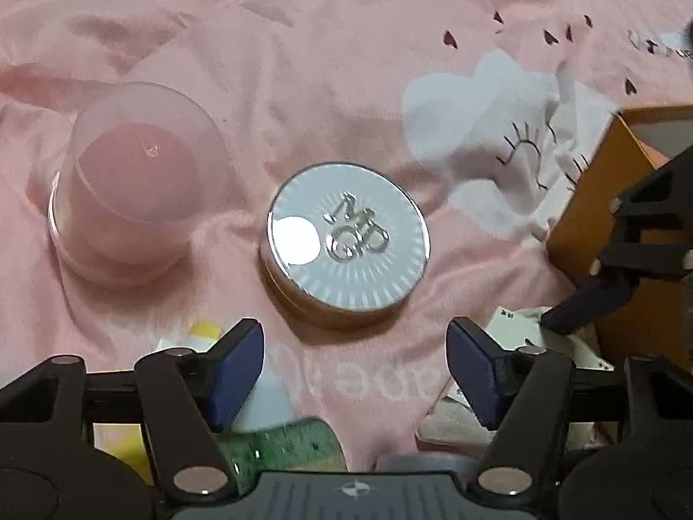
> Check whether the width of the round silver compact is under 48mm. Yes or no?
No
> Find the depth of the pink bedspread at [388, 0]. Report lengths in mm.
319mm
> Where along the depth axis is the round silver compact, counting from the camera? Report lengths in mm.
223mm
> How far is the pink bedspread at [388, 0] located from the orange box at [655, 128]? Report lengths in mm.
183mm
